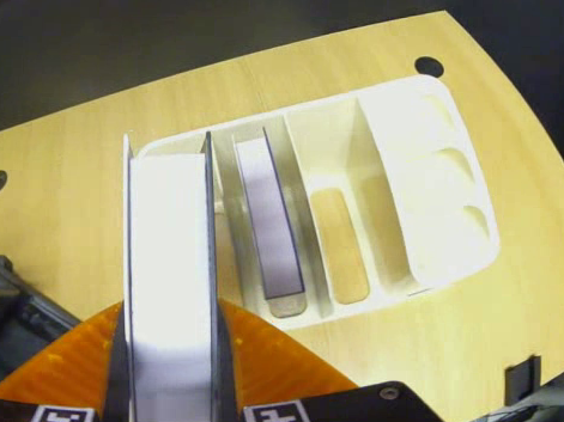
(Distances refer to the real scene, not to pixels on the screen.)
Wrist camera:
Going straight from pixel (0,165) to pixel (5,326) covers 0.41 metres.
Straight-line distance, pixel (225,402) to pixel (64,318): 0.52 metres.
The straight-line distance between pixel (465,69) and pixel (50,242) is 0.82 metres.
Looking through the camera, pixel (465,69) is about 0.61 metres away.
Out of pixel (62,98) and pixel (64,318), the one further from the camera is pixel (62,98).
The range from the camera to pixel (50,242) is 0.57 metres.
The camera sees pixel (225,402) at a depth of 0.09 metres.
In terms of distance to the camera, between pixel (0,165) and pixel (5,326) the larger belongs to pixel (0,165).
